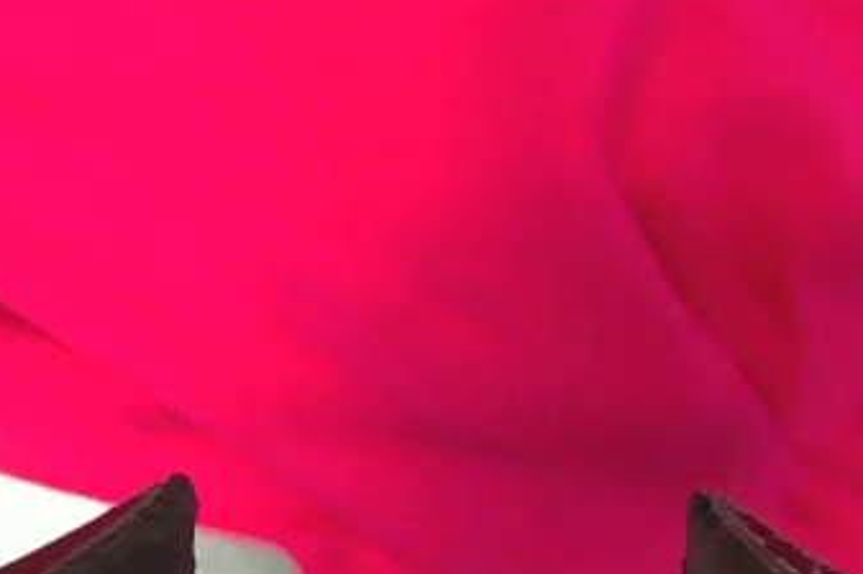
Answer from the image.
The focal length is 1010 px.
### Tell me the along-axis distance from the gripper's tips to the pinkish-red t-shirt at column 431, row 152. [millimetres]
117

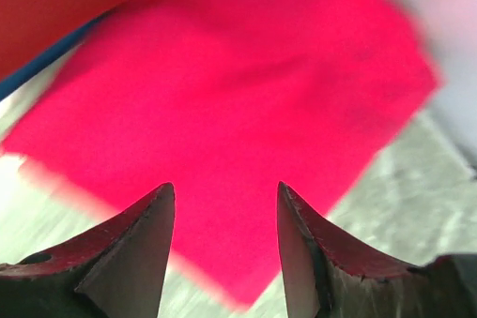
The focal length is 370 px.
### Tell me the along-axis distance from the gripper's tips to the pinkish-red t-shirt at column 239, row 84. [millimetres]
108

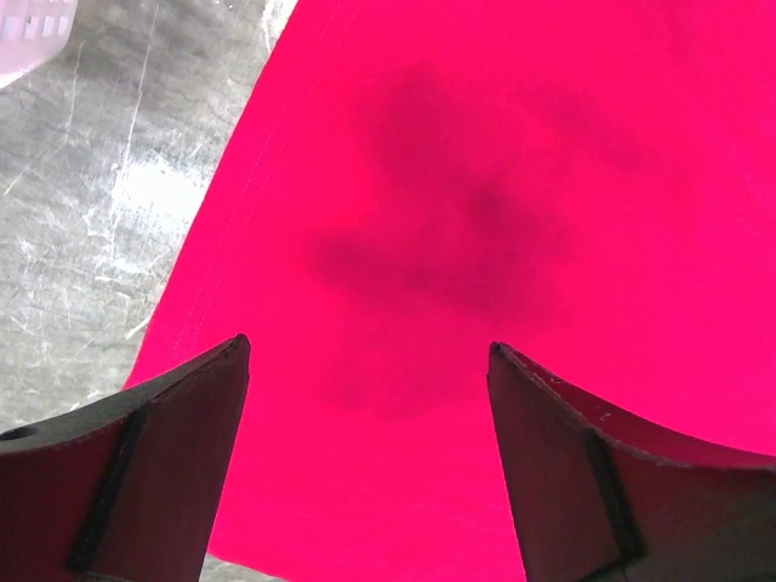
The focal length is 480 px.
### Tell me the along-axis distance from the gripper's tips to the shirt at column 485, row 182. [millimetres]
87

